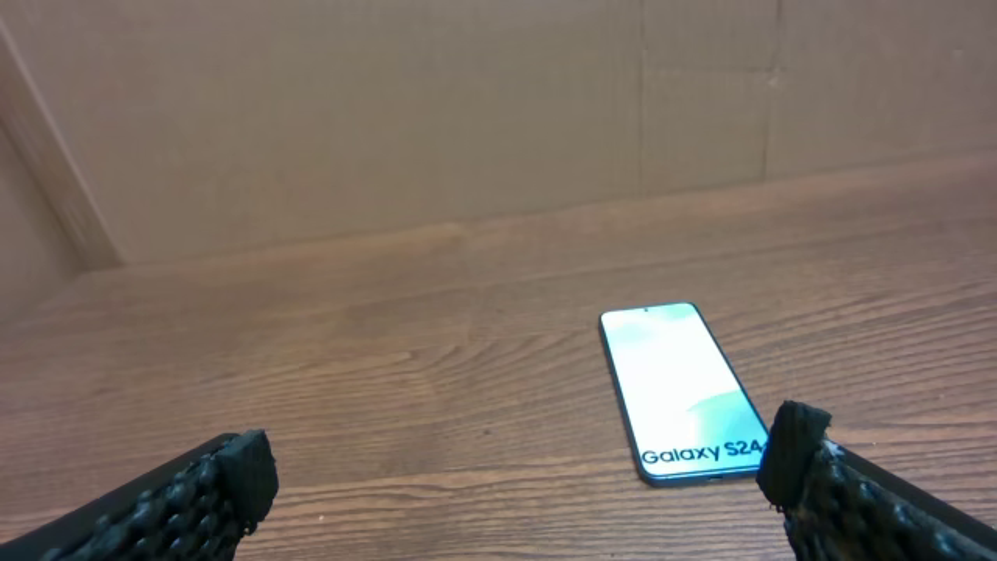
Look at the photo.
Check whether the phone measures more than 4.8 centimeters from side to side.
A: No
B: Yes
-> B
